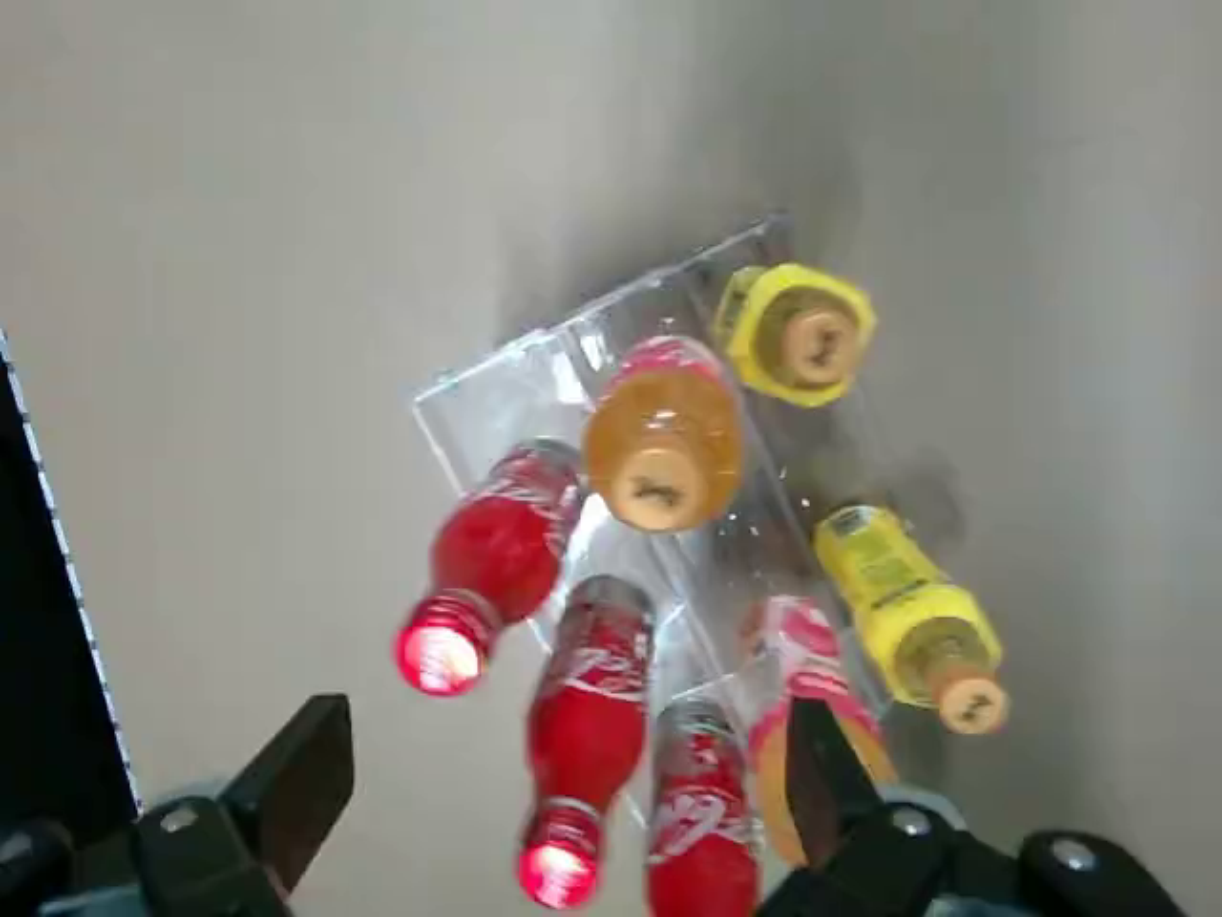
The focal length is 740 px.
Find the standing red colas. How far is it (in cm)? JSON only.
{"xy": [589, 709], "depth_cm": 29.3}
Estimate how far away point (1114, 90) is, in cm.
46.0
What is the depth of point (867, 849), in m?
0.09
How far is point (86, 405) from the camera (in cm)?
57.6
